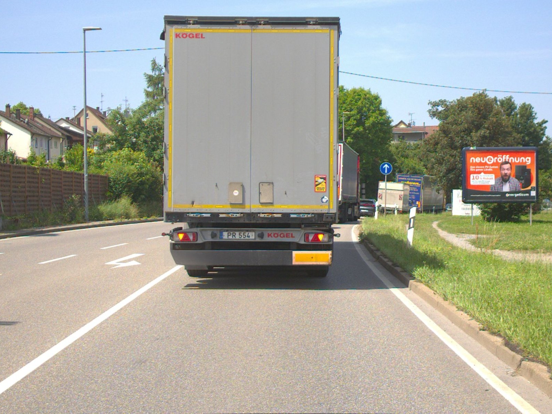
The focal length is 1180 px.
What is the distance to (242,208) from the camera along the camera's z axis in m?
16.9

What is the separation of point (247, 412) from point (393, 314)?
20.8 ft

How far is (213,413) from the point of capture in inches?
314

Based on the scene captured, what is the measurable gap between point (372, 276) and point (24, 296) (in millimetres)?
6436

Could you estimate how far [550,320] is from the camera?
1158 centimetres

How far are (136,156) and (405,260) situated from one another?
38.3 meters

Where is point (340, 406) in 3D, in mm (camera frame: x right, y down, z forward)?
(449, 1380, 8224)

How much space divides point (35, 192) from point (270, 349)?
31239 mm

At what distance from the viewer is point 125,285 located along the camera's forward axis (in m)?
17.9

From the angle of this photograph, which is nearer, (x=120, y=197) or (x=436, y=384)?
(x=436, y=384)

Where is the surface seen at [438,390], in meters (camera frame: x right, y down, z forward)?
(1.23, 1.37, 8.92)

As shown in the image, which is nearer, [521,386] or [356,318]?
[521,386]

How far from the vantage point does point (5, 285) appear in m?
18.1

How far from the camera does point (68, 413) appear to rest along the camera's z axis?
26.4ft

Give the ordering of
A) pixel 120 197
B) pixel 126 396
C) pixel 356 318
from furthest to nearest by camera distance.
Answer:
pixel 120 197 > pixel 356 318 > pixel 126 396

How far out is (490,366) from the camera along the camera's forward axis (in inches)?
398

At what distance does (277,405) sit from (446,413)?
1164 millimetres

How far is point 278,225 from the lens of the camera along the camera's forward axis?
20370mm

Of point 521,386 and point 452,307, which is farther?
point 452,307

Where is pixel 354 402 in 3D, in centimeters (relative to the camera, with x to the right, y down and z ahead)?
(56, 138, 844)

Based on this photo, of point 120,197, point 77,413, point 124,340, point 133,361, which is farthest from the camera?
point 120,197

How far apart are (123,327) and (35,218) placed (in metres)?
28.1

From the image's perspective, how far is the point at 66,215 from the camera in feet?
146
